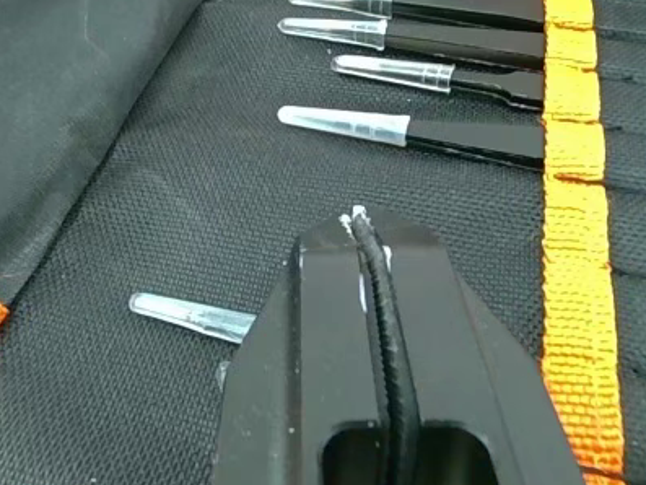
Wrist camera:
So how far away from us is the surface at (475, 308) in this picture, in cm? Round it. About 7 centimetres.
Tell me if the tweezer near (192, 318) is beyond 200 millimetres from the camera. No.
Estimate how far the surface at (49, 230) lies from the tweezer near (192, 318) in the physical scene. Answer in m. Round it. About 0.03 metres, straight-line.
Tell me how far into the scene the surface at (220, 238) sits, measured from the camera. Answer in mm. Somewhere near 112 millimetres.
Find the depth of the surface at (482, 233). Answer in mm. The surface at (482, 233) sits about 110 millimetres away.
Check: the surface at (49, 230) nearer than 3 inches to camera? No.
